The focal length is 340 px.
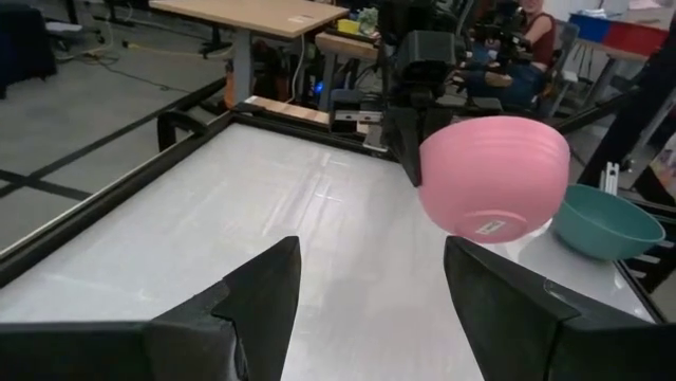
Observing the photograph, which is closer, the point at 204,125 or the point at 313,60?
the point at 204,125

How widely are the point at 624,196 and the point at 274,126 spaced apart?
0.700 meters

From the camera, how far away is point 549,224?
600 millimetres

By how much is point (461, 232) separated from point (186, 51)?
15.249 ft

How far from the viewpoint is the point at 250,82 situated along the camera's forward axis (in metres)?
2.220

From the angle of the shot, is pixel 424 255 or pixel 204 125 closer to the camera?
pixel 424 255

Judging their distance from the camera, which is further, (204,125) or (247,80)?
(247,80)

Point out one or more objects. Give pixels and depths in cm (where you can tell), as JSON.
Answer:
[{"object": "pink bowl", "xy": [494, 174], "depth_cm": 28.1}, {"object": "dark green bowl", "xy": [605, 220]}]

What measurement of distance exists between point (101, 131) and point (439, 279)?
8.326 ft

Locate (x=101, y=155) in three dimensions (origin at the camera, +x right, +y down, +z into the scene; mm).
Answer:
(-1427, -229, 2015)

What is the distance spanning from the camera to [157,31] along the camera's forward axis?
4.684m

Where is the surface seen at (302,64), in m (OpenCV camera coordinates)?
(-0.300, -0.998, 2.634)

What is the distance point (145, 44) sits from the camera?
4069mm

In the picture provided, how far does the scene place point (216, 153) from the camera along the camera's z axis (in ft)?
2.000

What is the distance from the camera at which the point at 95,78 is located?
117.18 inches

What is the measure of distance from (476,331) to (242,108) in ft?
2.525

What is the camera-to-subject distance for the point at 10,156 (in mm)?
1844

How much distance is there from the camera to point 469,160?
0.289 meters
